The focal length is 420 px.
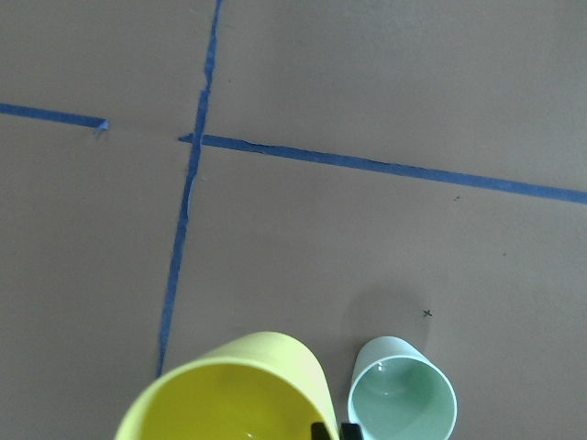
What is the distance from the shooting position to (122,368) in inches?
16.06

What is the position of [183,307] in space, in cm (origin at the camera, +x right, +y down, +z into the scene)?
(-10.5, 8.4, 40.1)

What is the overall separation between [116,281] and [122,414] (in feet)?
0.425

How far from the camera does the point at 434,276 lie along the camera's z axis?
1.246 feet

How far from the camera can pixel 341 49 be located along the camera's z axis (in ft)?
1.259

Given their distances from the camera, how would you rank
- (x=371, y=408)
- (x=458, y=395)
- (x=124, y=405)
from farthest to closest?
1. (x=124, y=405)
2. (x=458, y=395)
3. (x=371, y=408)

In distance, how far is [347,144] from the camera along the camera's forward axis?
385 mm

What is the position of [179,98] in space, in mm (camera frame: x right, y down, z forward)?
(-108, -113, 398)

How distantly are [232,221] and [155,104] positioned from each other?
0.132 meters

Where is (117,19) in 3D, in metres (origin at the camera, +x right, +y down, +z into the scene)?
(-0.168, -0.189, 0.402)

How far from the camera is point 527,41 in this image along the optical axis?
14.53 inches

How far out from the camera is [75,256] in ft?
1.346

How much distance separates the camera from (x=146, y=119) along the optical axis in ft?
1.317

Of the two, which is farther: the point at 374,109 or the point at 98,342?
the point at 98,342

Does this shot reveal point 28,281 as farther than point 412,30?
Yes

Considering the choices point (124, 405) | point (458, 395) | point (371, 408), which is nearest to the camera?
point (371, 408)

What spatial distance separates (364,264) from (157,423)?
24.4 centimetres

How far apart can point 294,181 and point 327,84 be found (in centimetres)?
9.2

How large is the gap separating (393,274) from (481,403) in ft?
0.456

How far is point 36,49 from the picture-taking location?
41.0cm

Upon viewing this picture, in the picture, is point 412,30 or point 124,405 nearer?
point 412,30

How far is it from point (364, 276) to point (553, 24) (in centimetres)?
27.5

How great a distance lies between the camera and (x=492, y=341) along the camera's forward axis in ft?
1.235
